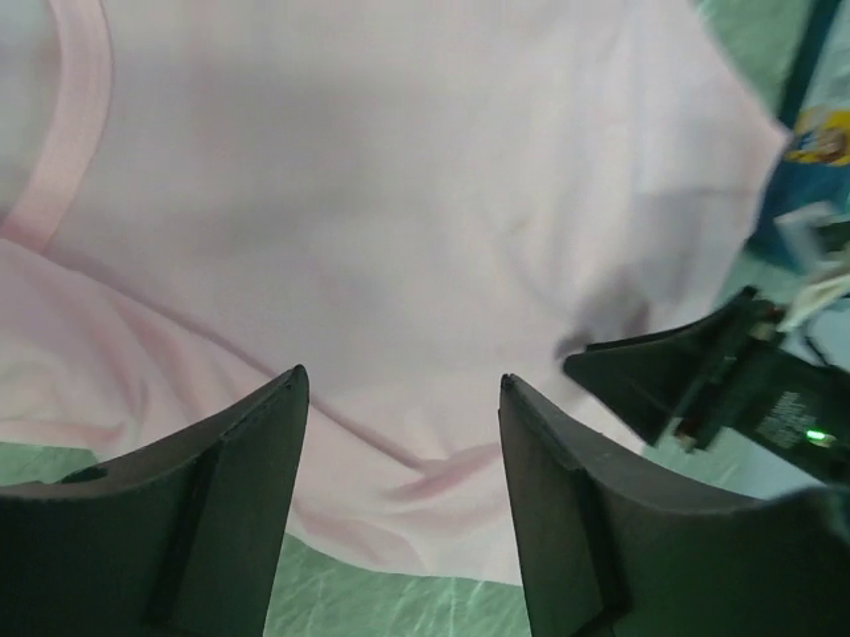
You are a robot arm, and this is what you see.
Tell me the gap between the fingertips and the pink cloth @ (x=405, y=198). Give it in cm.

13.5

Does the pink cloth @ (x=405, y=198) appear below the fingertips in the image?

no

